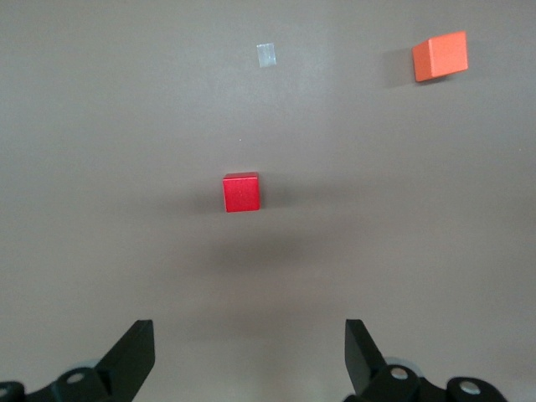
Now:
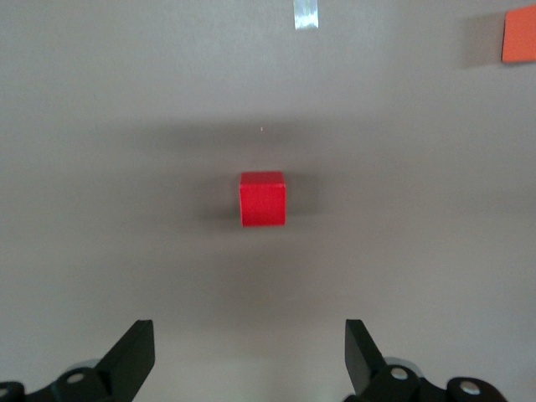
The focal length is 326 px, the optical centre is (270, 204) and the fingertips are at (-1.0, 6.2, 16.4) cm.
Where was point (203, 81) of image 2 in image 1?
[195, 107]
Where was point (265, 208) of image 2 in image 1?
[243, 195]
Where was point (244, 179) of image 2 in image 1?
[227, 176]
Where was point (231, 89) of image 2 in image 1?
[216, 111]
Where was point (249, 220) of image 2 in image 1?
[231, 206]
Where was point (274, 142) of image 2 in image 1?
[249, 149]
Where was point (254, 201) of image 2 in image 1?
[234, 189]
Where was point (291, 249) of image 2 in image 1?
[268, 235]
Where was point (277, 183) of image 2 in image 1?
[251, 177]
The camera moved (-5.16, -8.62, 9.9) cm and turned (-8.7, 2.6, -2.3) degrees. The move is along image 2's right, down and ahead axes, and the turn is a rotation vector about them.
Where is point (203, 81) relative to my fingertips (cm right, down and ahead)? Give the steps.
In image 1: (195, 107)
Lens distortion: small
Corrected for the turn = (195, 107) rotated by (8.7, -2.6, 2.3) degrees = (179, 45)
Disparity in y = 45 - 81 = -36 px
Pixels from centre = 45 - 204 = -159 px
Depth = (focal length * move down - pixels from centre * move ahead) / disparity = (326 * (-8.62) - (-159) * 9.9) / (-36) = (-2810.12 - (-1574.1)) / (-36) = -1236.02 / (-36) = 34.3 cm
Right of the camera: about -7.2 cm
Down from the camera: about -13.1 cm
From the fingertips = (right, down, depth) - fingertips = (-7.2, -13.1, 34.3) - (-1.0, 6.2, 16.4) = (-6.2, -19.3, 17.9) cm
If I closed now, would that point be between the fingertips? no
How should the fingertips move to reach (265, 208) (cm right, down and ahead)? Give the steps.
In image 1: (243, 195)
Lens distortion: small
Corrected for the turn = (243, 195) rotated by (8.7, -2.6, 2.3) degrees = (229, 143)
Disparity in y = 143 - 208 = -65 px
Pixels from centre = 143 - 204 = -61 px
Depth = (focal length * move down - pixels from centre * move ahead) / disparity = (326 * (-8.62) - (-61) * 9.9) / (-65) = (-2810.12 - (-603.9)) / (-65) = -2206.22 / (-65) = 33.9 cm
Right of the camera = (x - centre x) * depth / focal length = (265 - 270) * 33.9 / 326 = -0.5 cm
Down from the camera = (y - centre y) * depth / focal length = (208 - 204) * 33.9 / 326 = 0.4 cm
From the fingertips = (right, down, depth) - fingertips = (-0.5, 0.4, 33.9) - (-1.0, 6.2, 16.4) = (0.5, -5.8, 17.5) cm
If I closed now, would that point be between the fingertips? no
